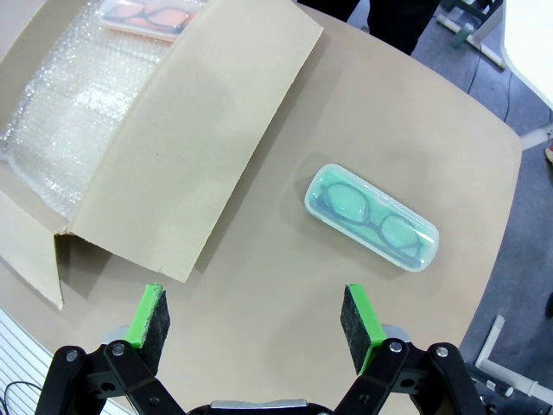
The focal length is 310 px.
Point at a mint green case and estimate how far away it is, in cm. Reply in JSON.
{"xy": [348, 203], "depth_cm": 32.9}
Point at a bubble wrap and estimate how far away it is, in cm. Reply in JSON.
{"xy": [75, 101], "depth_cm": 34.2}
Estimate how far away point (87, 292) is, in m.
0.330
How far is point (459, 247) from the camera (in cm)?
35.3
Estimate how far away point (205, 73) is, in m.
0.281
